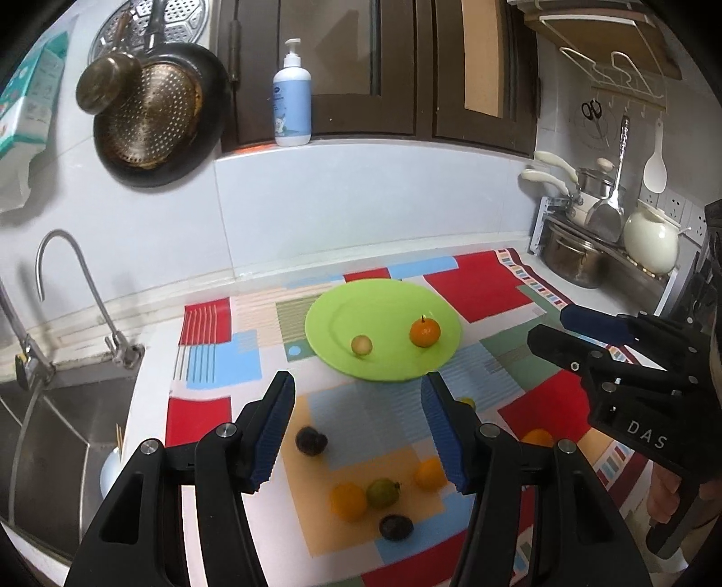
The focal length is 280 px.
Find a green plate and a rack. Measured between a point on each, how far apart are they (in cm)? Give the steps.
Green plate: at (343, 312), depth: about 42.0 cm
Rack: at (539, 225), depth: about 57.6 cm
Gap across the image: about 52.9 cm
Depth gap = 57.6 - 42.0 = 15.6 cm
Straight-line distance = sqrt(gap across the image^2 + depth gap^2) = sqrt(52.9^2 + 15.6^2) = 55.2 cm
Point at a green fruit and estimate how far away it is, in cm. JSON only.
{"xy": [382, 493], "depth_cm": 19.2}
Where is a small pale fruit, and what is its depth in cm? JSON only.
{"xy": [361, 346], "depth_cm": 34.1}
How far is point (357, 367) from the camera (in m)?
0.322
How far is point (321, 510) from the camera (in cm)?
19.5
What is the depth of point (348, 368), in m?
0.318
